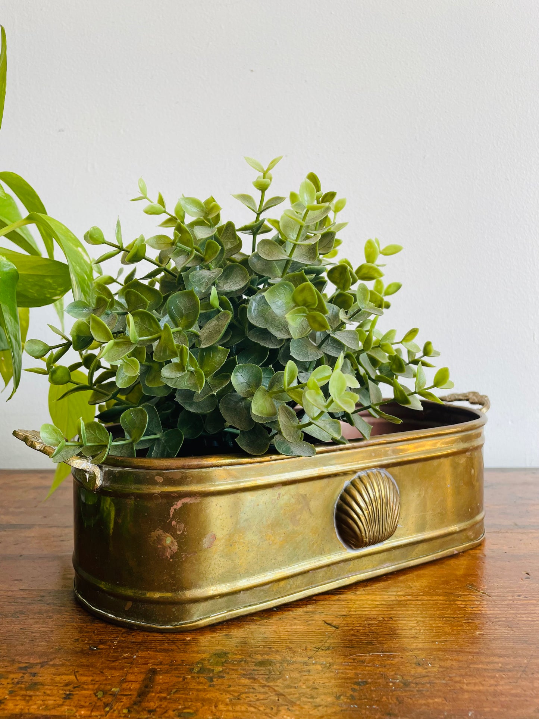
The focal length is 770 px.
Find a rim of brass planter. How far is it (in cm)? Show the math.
Location: (320, 447)
Opposite edges: (104, 464), (483, 418)
Apparent span = sqrt((483 - 104)^2 + (464 - 418)^2) = 382 px
Real span ≈ 21.0 cm
Depth = focal length * real span / apparent span = 770 * 21.0 / 382 = 42.3 cm
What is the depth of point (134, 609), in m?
0.425
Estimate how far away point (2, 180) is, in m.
0.515
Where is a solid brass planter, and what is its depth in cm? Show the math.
Location: (272, 521)
Opposite edges: (75, 561), (480, 478)
Apparent span = sqrt((480 - 75)^2 + (561 - 478)^2) = 413 px
Real span ≈ 23.6 cm
Depth = focal length * real span / apparent span = 770 * 23.6 / 413 = 44.0 cm
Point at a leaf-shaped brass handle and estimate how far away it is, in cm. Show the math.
Location: (75, 462)
Opposite edges: (15, 429), (102, 482)
Apparent span = sqrt((102 - 15)^2 + (482 - 429)^2) = 102 px
Real span ≈ 5.6 cm
Depth = focal length * real span / apparent span = 770 * 5.6 / 102 = 42.3 cm
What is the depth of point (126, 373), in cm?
41.7
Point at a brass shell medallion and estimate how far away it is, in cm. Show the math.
Location: (367, 509)
Opposite edges: (350, 549), (384, 469)
Apparent span = sqrt((384 - 350)^2 + (549 - 469)^2) = 87 px
Real span ≈ 5.3 cm
Depth = focal length * real span / apparent span = 770 * 5.3 / 87 = 46.9 cm
